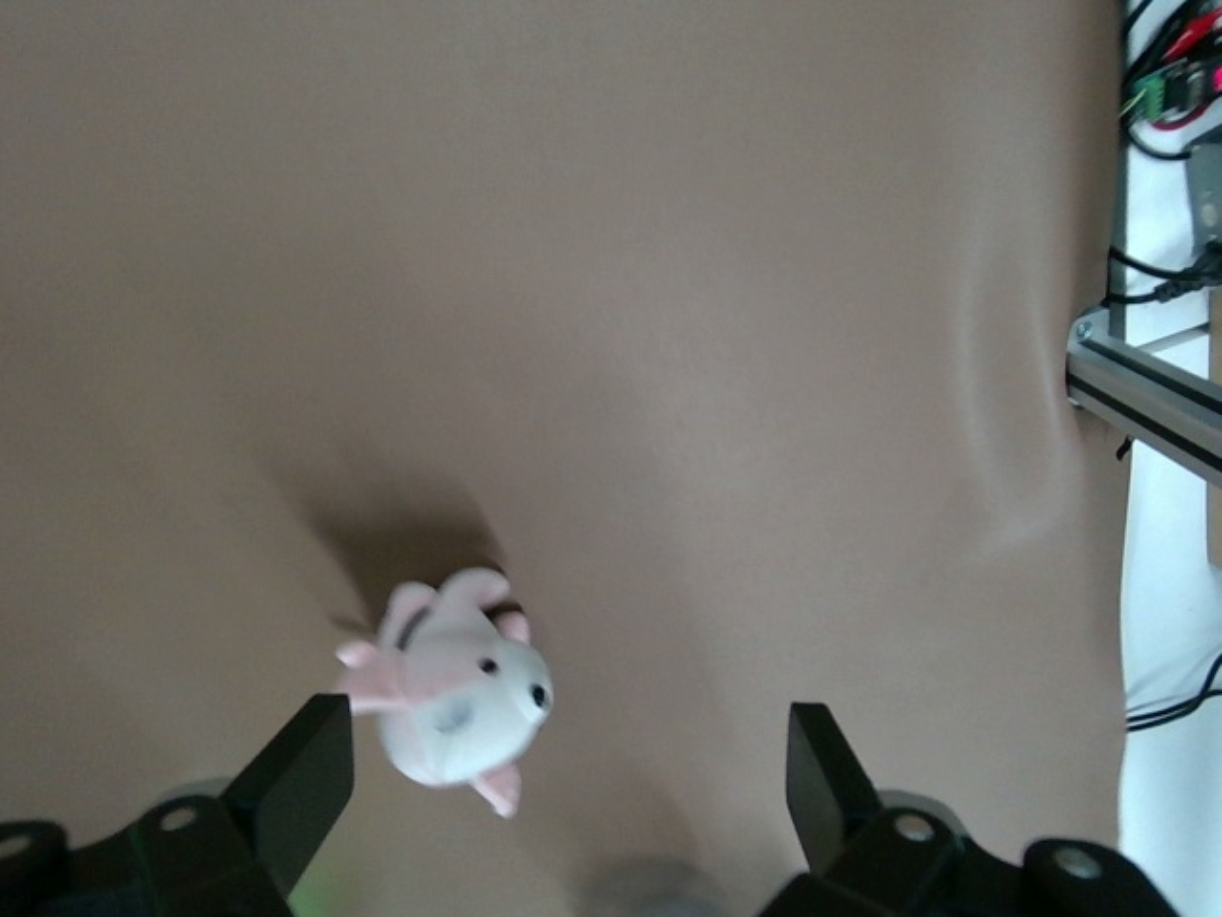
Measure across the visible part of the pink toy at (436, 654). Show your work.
Real span ≈ 14.3 cm
Endpoints: (391, 594), (515, 759)
Span in the image = √((515 - 391)² + (759 - 594)²) = 206 px
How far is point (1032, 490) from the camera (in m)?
0.599
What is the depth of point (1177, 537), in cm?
63.7
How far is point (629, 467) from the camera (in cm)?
55.3
